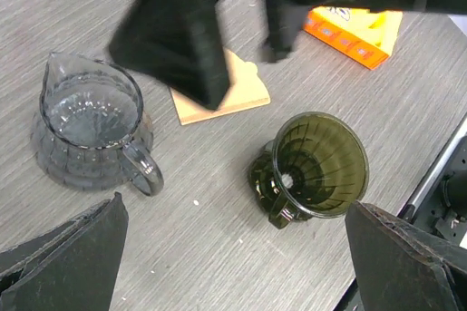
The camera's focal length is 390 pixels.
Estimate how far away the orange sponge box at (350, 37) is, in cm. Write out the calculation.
Real span ≈ 10.6 cm
Opposite edges: (314, 35), (395, 40)
Span in the image = sqrt((395 - 314)^2 + (40 - 35)^2) = 81 px
Distance from the camera = focal length * real span / span in the image = 390 * 10.6 / 81 = 51.0 cm
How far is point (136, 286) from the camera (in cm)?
36.9
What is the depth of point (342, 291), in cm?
44.1
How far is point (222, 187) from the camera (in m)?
0.424
